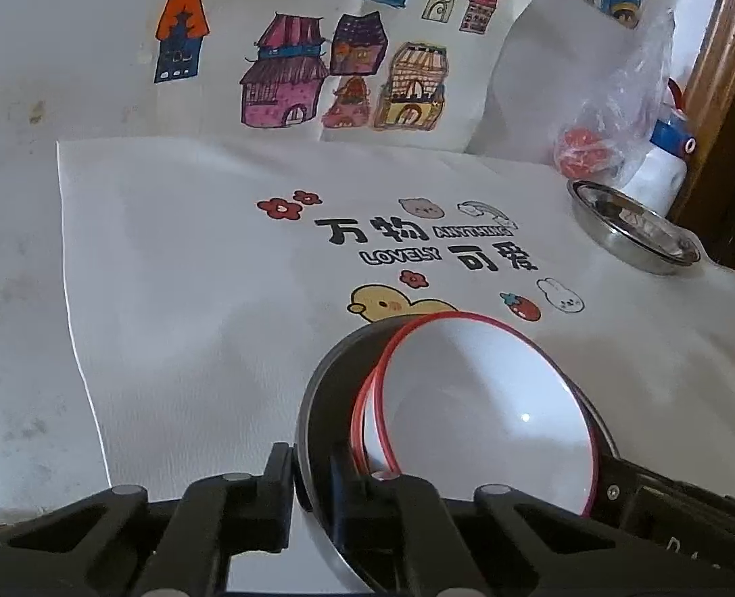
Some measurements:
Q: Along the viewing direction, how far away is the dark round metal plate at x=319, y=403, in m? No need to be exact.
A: Maybe 0.15 meters.
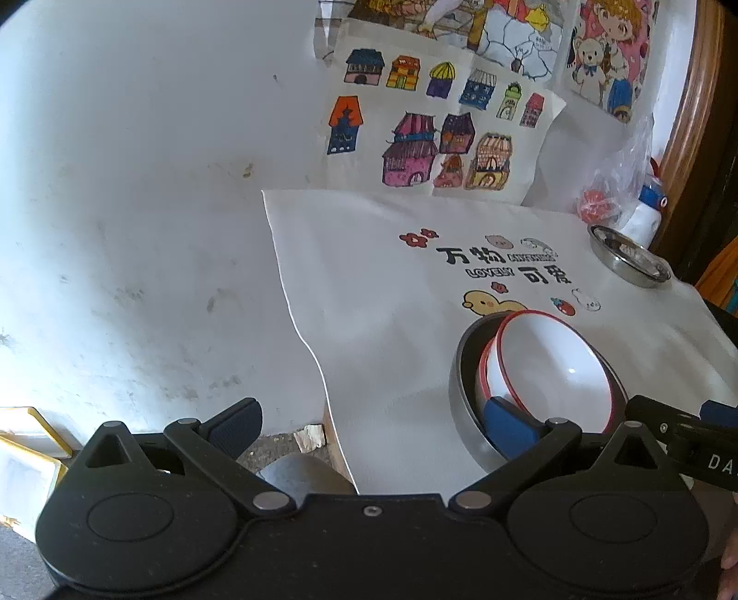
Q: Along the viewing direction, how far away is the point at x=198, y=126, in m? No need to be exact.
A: Maybe 0.33 meters.
